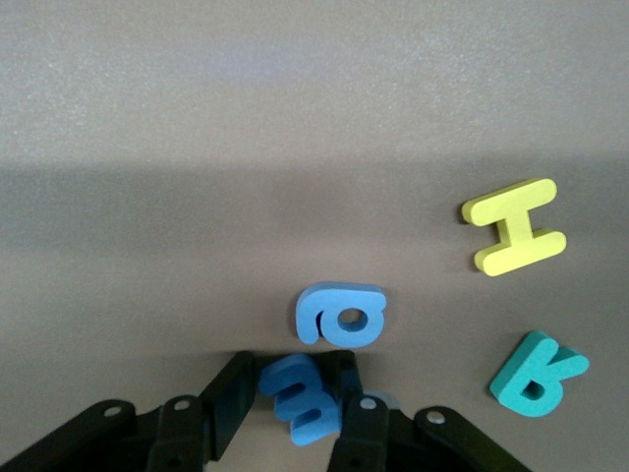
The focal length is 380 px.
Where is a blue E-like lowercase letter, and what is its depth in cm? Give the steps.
Pixel: (307, 399)
Edges: (278, 361), (323, 437)
Span in pixels = sqrt((323 - 278)^2 + (437 - 361)^2) = 88 px
Actual span: about 3.7 cm
Depth = focal length * actual span / span in pixels = 380 * 3.7 / 88 = 16.0 cm
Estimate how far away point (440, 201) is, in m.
0.14
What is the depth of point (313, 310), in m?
0.14
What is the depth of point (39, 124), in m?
0.13
